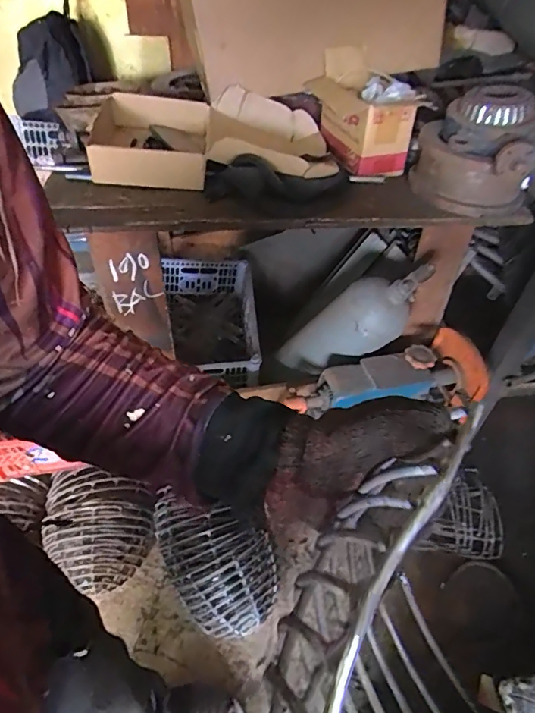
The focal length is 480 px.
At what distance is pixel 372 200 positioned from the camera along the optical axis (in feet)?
2.892

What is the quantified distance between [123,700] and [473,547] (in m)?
0.964

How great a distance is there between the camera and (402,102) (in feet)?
2.753

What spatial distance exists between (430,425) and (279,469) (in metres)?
0.104

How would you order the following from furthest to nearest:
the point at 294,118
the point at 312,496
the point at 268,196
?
the point at 294,118
the point at 268,196
the point at 312,496

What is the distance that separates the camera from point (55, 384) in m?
0.307

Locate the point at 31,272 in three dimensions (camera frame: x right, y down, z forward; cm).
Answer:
(-12.7, -4.5, 25.4)

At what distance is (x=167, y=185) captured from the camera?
87.5cm

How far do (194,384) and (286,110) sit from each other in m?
0.903

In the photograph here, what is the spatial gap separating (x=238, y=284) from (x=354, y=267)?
0.393 metres

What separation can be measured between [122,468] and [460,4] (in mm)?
1715

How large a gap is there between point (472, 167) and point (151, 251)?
596mm

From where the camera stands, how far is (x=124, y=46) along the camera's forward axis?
1540mm

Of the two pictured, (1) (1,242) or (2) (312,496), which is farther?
(2) (312,496)

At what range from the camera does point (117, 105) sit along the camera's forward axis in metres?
1.012

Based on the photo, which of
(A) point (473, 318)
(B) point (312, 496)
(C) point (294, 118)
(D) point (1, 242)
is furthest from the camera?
(A) point (473, 318)

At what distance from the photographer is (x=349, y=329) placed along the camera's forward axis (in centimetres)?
103.3

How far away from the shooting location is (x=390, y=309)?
39.39 inches

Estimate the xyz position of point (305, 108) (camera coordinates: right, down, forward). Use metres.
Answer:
(0.088, -0.587, 1.096)

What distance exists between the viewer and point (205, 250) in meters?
1.835

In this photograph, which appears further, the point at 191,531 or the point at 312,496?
the point at 191,531

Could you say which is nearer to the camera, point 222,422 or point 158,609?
point 222,422

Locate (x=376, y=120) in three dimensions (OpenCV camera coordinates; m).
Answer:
(0.203, -0.440, 0.868)
